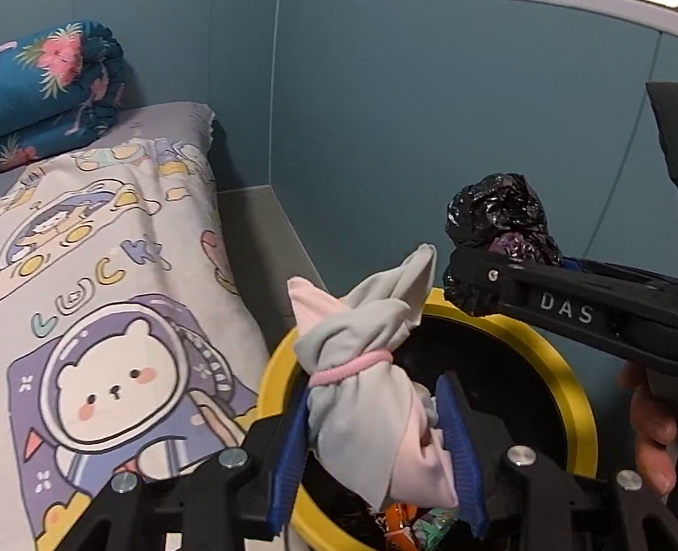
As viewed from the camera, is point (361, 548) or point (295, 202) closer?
point (361, 548)

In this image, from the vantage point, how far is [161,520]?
0.206 feet

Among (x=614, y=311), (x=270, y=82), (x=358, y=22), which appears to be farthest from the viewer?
(x=270, y=82)

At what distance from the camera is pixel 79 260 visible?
39.8cm

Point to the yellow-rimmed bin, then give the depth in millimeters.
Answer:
[575,386], 268 millimeters

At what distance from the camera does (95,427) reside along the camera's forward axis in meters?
0.236

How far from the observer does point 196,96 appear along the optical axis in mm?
1364

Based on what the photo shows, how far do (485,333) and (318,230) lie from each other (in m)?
0.870

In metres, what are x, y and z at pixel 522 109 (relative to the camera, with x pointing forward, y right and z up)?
(0.370, 0.210, 0.200)

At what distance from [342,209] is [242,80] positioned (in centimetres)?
91.1

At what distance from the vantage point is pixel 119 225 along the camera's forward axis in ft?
1.486

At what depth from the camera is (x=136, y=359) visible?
29.7cm

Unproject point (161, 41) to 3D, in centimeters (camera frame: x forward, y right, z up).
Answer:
(115.7, -73.4, 94.0)

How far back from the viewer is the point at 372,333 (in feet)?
0.358

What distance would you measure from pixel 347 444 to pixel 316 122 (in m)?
1.071

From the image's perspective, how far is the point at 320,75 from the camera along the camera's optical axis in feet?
3.103

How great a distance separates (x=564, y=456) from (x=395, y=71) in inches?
25.21

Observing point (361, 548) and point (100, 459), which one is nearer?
point (361, 548)
